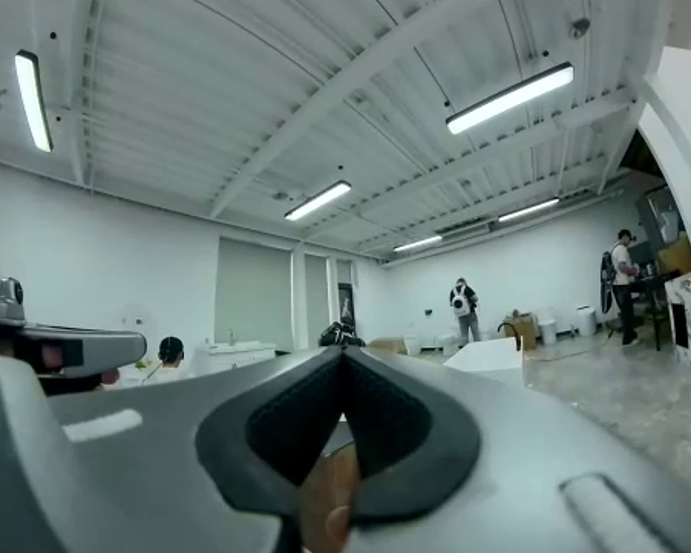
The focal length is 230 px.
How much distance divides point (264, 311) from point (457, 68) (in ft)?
13.509

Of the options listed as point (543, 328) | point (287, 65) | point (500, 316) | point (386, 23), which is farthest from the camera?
point (500, 316)

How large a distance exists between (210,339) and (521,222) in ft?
19.117

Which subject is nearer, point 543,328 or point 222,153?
point 222,153

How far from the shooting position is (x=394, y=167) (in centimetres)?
258.9

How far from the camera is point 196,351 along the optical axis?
2.794 meters

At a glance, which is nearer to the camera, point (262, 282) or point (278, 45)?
point (278, 45)

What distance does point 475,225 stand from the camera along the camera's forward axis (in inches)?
169.76

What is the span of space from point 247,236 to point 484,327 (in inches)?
200.02

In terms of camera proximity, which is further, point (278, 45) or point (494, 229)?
point (494, 229)

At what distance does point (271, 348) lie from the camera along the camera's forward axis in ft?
10.759

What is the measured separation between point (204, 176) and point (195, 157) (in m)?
0.392

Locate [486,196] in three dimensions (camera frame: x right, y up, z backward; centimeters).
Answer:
(249.1, 131.9, -351.8)

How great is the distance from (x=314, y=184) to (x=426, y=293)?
3.833m

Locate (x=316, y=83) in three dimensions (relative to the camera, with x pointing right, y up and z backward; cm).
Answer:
(-22.9, 145.1, -137.4)

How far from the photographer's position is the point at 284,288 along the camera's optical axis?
4.267 metres

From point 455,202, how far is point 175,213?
4538 millimetres

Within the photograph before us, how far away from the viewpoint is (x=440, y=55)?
114.6cm

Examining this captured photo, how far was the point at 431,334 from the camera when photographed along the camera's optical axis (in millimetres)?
5420

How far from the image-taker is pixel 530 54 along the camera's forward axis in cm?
99.6

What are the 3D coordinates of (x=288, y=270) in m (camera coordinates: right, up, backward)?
(-1.090, 0.102, -4.409)

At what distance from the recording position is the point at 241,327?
352.5 centimetres

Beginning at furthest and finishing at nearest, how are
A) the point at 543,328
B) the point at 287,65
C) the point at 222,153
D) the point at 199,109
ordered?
the point at 543,328
the point at 222,153
the point at 199,109
the point at 287,65
